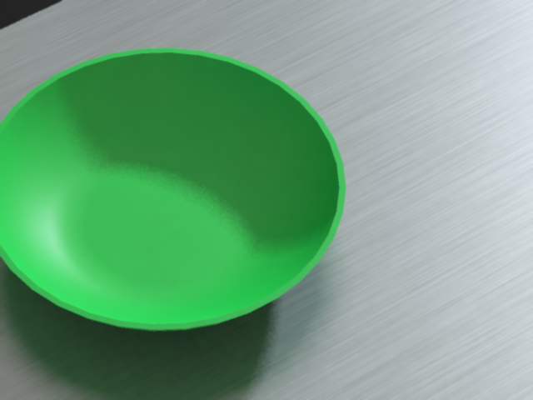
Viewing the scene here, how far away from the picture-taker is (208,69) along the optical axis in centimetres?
110.3

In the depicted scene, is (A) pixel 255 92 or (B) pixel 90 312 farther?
(A) pixel 255 92

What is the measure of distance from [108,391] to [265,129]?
153 mm

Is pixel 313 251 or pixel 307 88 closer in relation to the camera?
pixel 313 251

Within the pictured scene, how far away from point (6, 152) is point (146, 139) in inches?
2.79

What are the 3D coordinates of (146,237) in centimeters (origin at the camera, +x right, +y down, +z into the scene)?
(-5.4, 1.7, 106.9)

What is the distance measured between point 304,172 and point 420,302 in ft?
0.266

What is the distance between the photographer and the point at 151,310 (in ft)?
3.406

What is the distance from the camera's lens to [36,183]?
1.077 metres

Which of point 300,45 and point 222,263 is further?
point 300,45

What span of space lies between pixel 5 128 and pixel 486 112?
231 mm

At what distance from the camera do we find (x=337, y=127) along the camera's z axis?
3.675 ft

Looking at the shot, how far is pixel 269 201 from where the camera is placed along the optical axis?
108.2cm

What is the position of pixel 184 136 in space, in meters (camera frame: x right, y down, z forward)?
(-0.038, -0.030, 1.105)

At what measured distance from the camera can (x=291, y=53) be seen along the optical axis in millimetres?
1150

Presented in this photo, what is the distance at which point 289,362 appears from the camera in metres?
1.032

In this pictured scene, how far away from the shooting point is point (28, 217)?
3.490 feet
